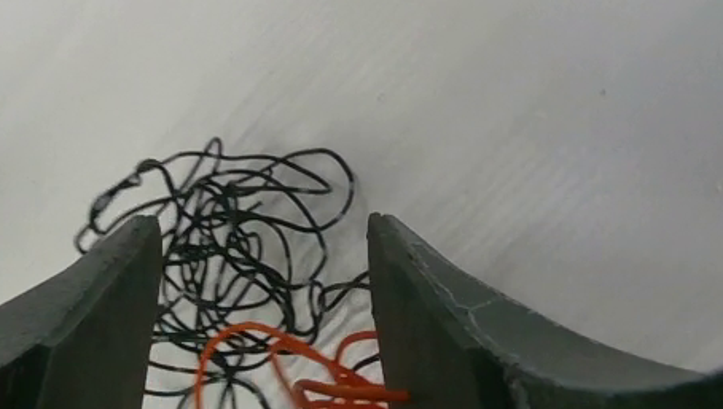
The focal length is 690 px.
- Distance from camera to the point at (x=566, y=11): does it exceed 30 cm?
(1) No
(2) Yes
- (1) No
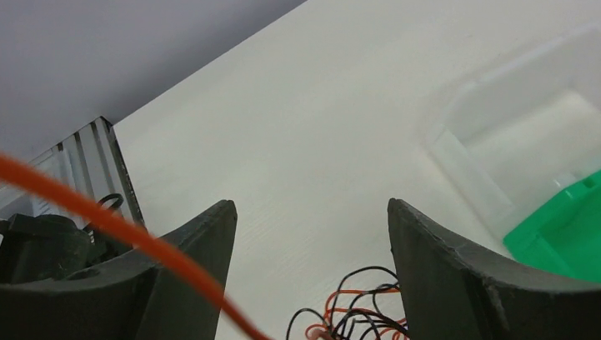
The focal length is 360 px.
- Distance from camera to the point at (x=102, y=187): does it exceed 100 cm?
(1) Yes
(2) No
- (2) No
